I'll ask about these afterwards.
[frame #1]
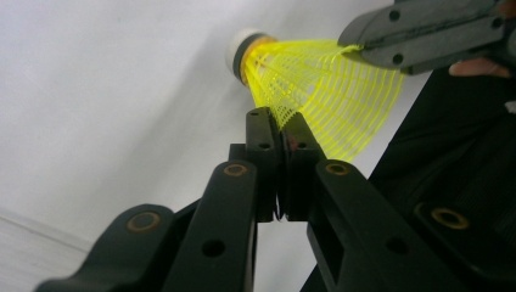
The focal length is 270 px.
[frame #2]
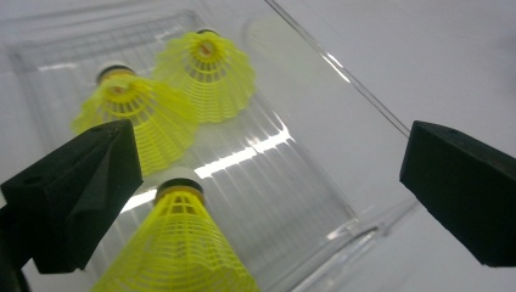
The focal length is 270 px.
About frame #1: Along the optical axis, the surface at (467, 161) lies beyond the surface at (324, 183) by 19.5 centimeters.
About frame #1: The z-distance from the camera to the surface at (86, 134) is 15.1 centimeters.
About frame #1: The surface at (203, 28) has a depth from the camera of 16.1 centimeters.
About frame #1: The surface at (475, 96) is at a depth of 27.0 centimeters.
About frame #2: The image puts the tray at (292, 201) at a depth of 17.8 centimeters.
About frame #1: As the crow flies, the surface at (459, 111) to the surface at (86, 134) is 33.0 centimeters.
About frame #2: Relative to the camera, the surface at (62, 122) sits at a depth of 18.1 centimeters.
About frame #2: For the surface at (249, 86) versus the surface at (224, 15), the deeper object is the surface at (224, 15).
